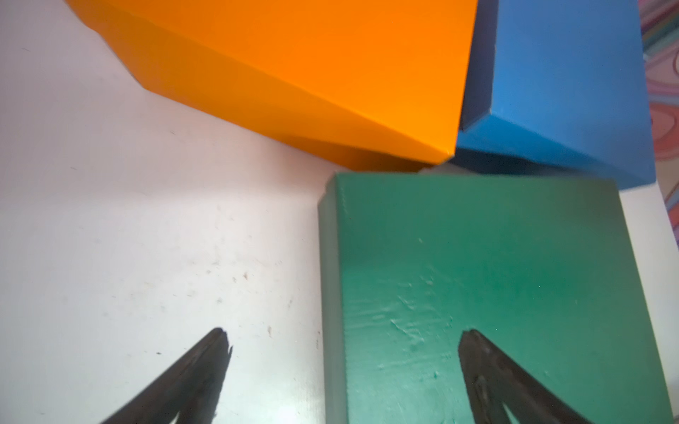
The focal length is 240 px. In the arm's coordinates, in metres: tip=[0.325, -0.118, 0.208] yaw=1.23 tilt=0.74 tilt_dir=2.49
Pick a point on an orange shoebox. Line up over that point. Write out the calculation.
Orange shoebox: at (343, 78)
Where the gripper would land: (296, 294)
Gap right in the picture ≈ 0.024 m
Gap up in the picture ≈ 0.180 m
Picture right, in the arm's axes = (cos(yaw), sin(yaw)) = (cos(1.23), sin(1.23)) = (0.334, 0.942)
Picture up, in the arm's axes = (-sin(yaw), cos(yaw)) = (-0.942, 0.334)
Move = gap right × picture right + gap up × picture up = 0.024 × (0.334, 0.942) + 0.180 × (-0.942, 0.334) = (-0.162, 0.083) m
Goal = tip + move = (0.325, -0.118) + (-0.162, 0.083) = (0.163, -0.035) m
Length of the move = √((-0.162)² + 0.083²) = 0.182 m
Lined up before moving (within 0.02 m)? 0.182 ≥ 0.02, so no
